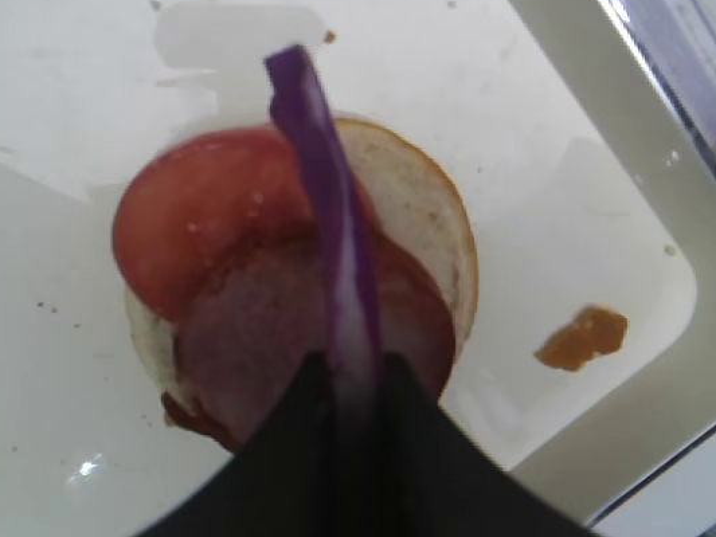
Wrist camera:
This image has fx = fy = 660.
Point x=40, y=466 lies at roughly 179 mm from the camera.
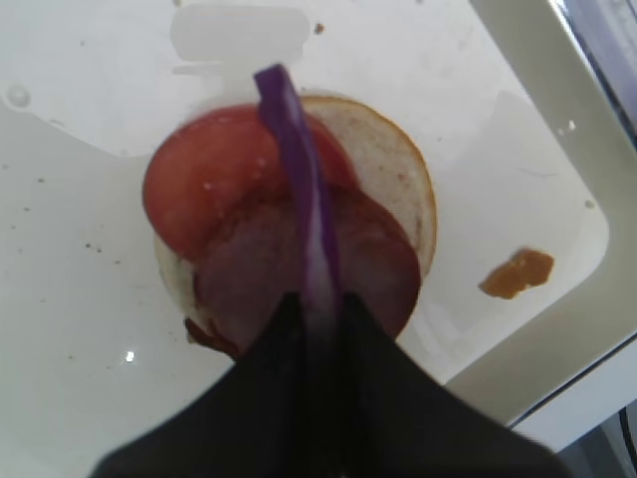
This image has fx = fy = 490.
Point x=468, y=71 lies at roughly 149 mm from the camera.
